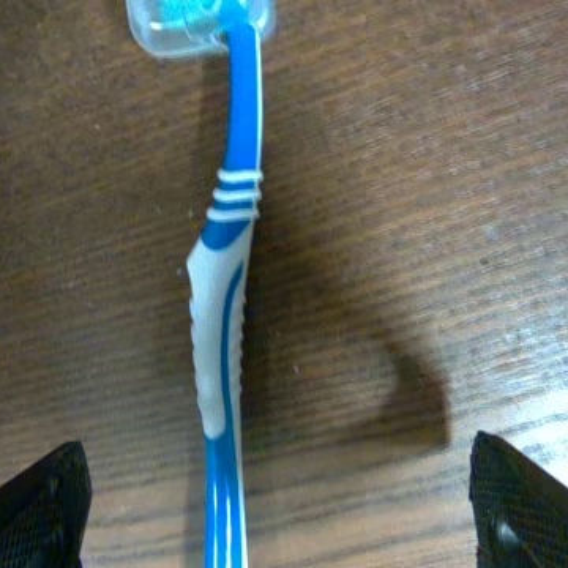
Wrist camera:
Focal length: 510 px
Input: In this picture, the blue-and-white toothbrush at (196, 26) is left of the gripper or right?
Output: I'm going with left.
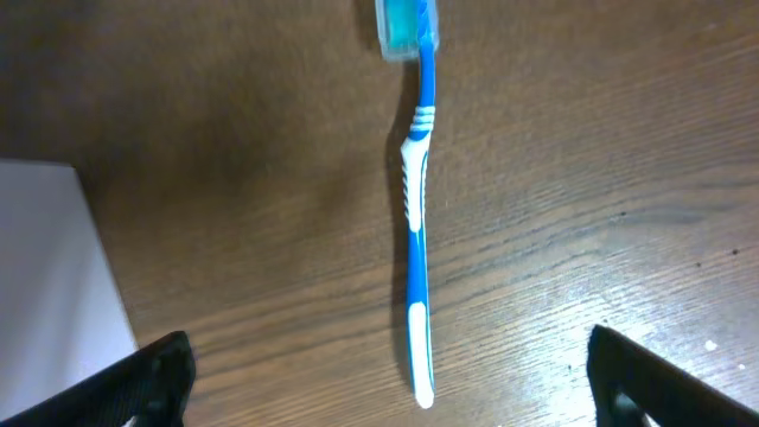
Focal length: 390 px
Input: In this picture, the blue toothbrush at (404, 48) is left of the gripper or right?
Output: I'm going with right.
